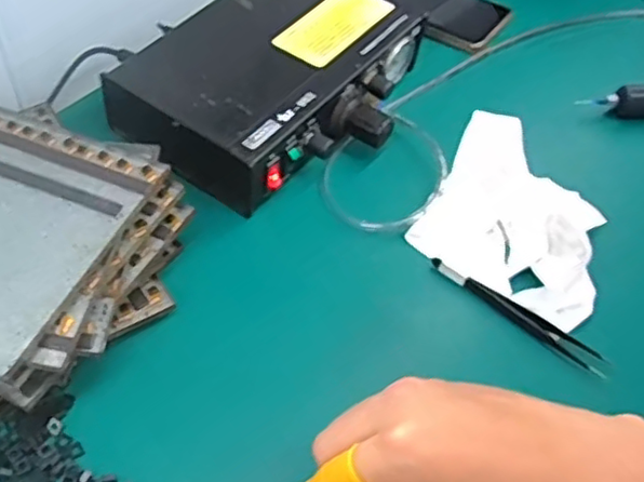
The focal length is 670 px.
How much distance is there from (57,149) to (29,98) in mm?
214

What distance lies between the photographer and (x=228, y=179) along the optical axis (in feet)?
1.610

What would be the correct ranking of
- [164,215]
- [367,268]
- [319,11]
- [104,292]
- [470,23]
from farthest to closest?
[470,23] → [319,11] → [367,268] → [164,215] → [104,292]

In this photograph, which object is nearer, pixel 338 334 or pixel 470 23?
pixel 338 334

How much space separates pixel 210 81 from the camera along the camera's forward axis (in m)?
0.521

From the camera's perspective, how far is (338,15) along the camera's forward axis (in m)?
0.593

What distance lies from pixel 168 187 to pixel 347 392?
197 mm

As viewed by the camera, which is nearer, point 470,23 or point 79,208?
point 79,208

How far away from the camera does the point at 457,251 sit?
0.498 metres

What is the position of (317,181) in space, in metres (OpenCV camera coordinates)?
(-0.006, -0.046, 0.535)

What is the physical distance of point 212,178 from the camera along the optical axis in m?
0.504

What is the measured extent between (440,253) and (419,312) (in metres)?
0.045

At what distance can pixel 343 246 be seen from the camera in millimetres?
513

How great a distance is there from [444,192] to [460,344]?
0.116m

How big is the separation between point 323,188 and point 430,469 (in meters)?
0.304

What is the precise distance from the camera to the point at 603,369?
451 mm

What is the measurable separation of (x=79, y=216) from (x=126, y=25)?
369 mm

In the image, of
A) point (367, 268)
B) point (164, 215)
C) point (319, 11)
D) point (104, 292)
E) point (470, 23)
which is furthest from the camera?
point (470, 23)

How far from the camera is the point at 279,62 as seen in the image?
0.543 metres

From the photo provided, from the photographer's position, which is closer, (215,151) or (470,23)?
(215,151)

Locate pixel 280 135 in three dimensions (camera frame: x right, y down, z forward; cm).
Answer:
(-3.2, -7.7, 50.3)

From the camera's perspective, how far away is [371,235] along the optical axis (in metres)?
0.516

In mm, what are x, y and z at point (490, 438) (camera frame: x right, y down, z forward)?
(63, 76, 269)
